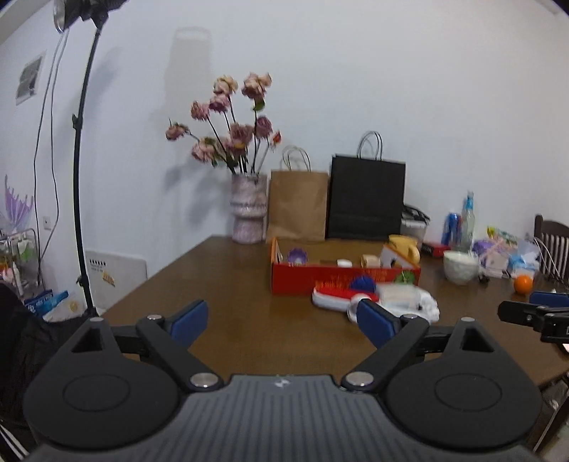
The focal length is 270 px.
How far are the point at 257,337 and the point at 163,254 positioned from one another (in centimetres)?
86.5

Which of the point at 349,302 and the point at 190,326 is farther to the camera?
the point at 349,302

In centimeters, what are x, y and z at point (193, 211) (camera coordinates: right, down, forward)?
(-36.4, -10.3, 103.7)

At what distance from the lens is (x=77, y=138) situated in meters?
0.658

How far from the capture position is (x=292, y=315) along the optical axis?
0.456m

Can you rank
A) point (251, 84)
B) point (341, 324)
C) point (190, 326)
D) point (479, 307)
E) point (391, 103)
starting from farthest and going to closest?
point (391, 103), point (251, 84), point (479, 307), point (341, 324), point (190, 326)

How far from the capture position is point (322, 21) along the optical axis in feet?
2.649

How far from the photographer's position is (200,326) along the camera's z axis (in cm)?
12.9

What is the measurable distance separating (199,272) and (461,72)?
127.0cm

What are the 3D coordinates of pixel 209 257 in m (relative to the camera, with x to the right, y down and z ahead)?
(-0.212, 0.058, 0.738)

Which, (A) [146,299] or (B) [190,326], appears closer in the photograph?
(B) [190,326]

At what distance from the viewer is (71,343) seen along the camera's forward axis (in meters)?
0.065

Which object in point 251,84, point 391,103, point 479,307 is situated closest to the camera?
point 479,307

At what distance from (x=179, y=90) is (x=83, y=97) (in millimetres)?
417

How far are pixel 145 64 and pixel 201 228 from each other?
2.713 ft

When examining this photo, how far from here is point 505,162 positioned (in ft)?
2.773

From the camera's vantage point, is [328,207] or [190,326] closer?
[190,326]

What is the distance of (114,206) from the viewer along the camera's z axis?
3.501 ft

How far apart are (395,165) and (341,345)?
0.670 metres

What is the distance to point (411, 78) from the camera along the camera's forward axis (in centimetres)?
82.9

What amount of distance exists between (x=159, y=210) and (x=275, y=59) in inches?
30.95

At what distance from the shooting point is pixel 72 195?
107.9 cm

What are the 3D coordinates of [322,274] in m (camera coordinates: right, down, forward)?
(0.078, 0.073, 0.523)
